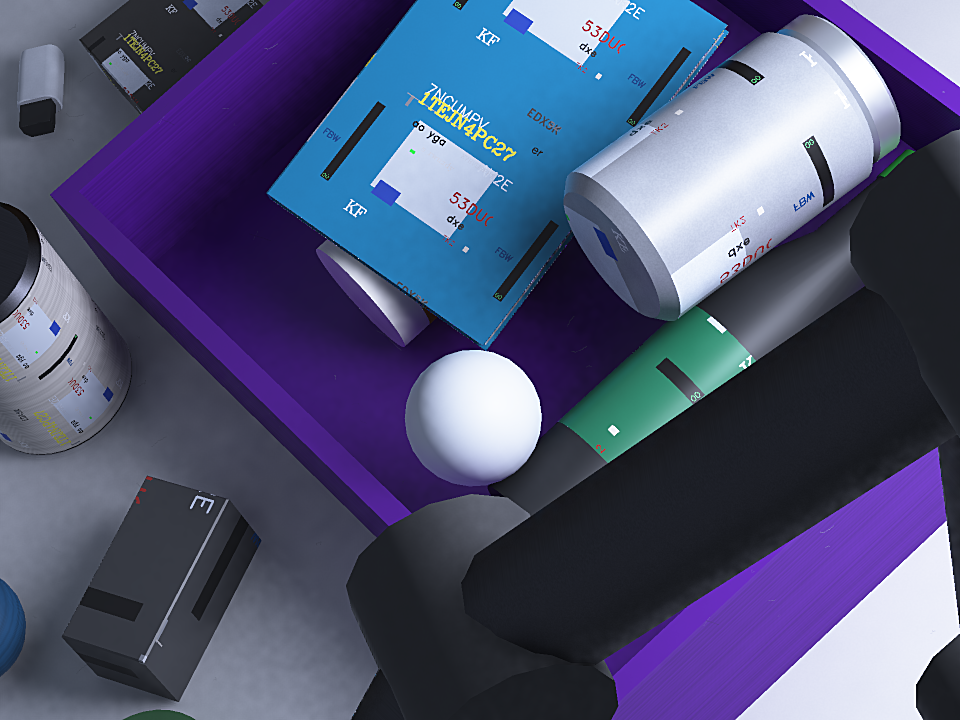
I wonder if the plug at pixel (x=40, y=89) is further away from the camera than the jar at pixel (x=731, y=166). Yes.
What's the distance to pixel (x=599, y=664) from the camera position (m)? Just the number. 1.10
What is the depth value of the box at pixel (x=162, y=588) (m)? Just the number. 1.50
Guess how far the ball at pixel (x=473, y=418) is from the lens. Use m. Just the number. 1.41
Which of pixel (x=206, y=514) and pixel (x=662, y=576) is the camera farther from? pixel (x=206, y=514)
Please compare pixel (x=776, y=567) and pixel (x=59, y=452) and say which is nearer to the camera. pixel (x=776, y=567)
